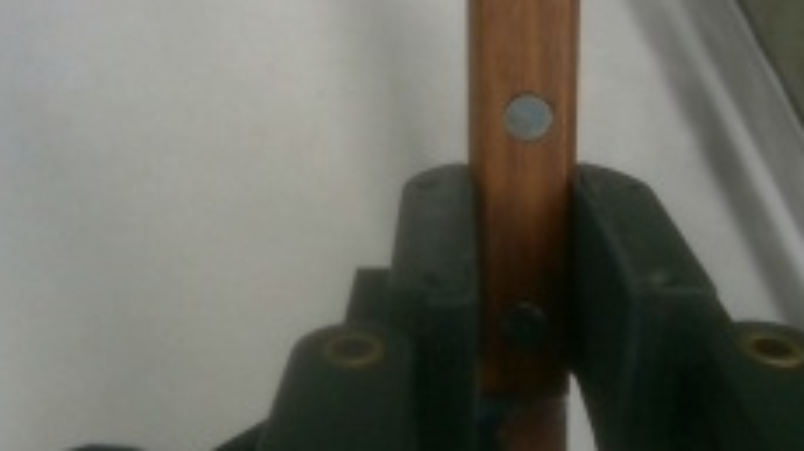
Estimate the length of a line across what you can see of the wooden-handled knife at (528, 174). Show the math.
Real size ≈ 1.1 cm
Edges: (473, 174), (571, 174)
Apparent size = 571 - 473 = 98 px
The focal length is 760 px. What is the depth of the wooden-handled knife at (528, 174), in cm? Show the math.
Distance = focal length × real size / apparent size = 760 × 1.1 / 98 = 8.5 cm
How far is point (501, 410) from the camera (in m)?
0.09
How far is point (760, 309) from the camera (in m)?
0.16
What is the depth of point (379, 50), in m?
0.17
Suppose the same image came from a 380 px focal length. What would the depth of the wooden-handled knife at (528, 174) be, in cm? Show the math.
Distance = focal length × real size / apparent size = 380 × 1.1 / 98 = 4.3 cm
